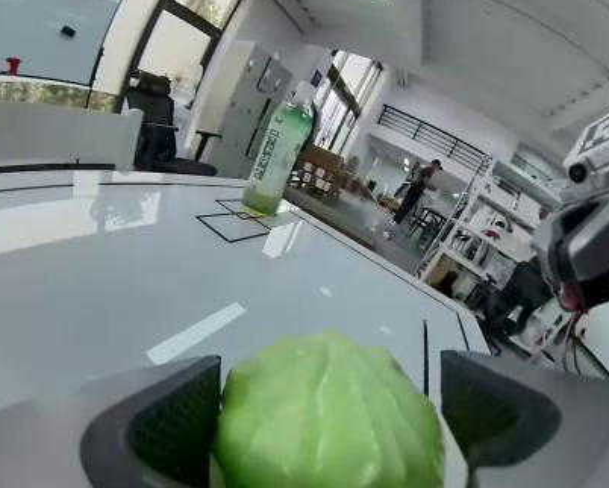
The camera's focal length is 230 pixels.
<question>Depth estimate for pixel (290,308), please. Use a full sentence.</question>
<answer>Relative to the camera, pixel (290,308) sits at a depth of 0.19 m.</answer>
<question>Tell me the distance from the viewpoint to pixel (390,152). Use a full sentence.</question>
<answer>Seen from the camera, pixel (390,152) lies at a depth of 5.02 m.</answer>
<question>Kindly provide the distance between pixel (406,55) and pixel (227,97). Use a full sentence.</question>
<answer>Pixel (227,97) lies at a distance from pixel (406,55) of about 2.27 m.</answer>
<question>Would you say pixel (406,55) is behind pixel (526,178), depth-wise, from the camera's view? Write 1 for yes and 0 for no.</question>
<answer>1</answer>
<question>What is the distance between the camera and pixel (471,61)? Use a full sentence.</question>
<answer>The distance from the camera to pixel (471,61) comes out to 1.80 m.</answer>
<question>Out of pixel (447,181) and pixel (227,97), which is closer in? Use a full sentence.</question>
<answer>In the depth comparison of pixel (447,181) and pixel (227,97), the closer one is pixel (227,97).</answer>
